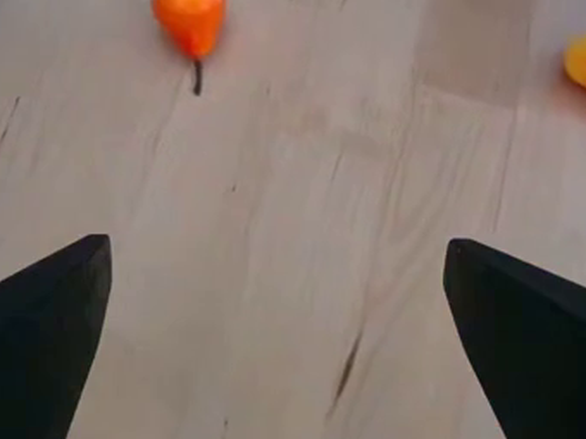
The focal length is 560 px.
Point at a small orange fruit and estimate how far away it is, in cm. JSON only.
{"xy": [188, 7], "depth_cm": 22.8}
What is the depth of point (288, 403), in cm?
20.5
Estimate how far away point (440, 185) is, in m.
0.228
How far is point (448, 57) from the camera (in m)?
0.245
